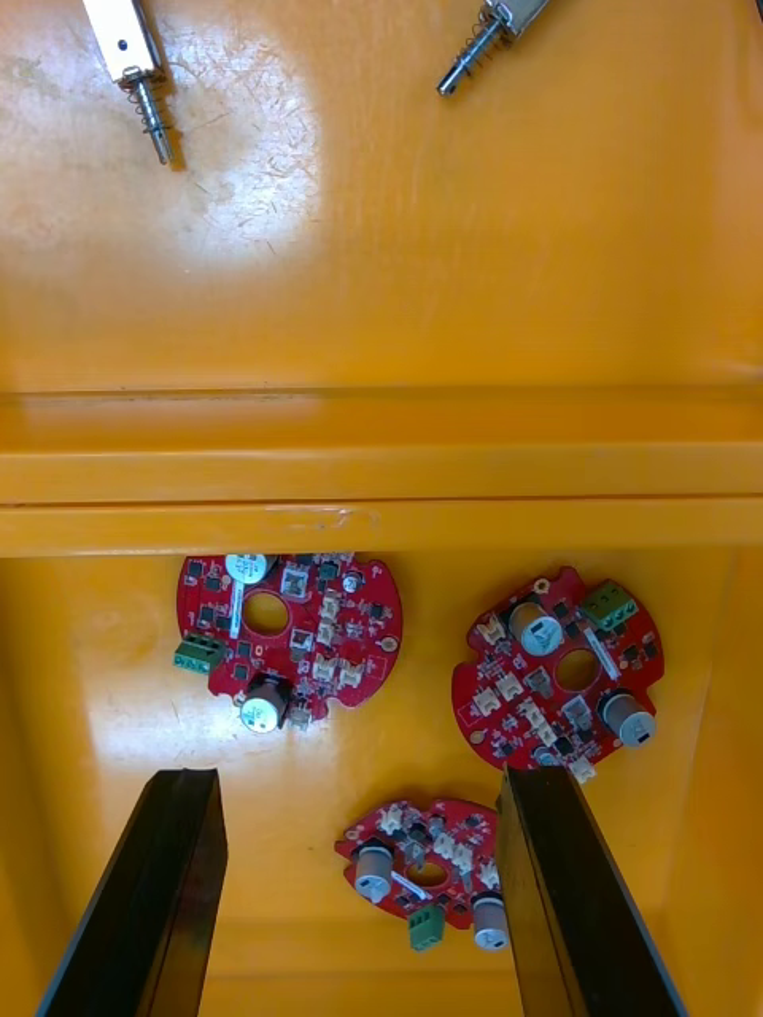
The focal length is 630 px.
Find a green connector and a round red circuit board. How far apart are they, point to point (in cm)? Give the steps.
Green connector: at (428, 927), depth: about 29.3 cm
Round red circuit board: at (464, 842), depth: about 27.8 cm
Gap in the image plane: about 5.1 cm
Depth gap = 29.3 - 27.8 = 1.5 cm
Distance = sqrt(gap in the image plane^2 + depth gap^2) = sqrt(5.1^2 + 1.5^2) = 5.3 cm
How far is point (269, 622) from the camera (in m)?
0.252
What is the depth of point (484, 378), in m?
0.225
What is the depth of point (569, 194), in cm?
20.6
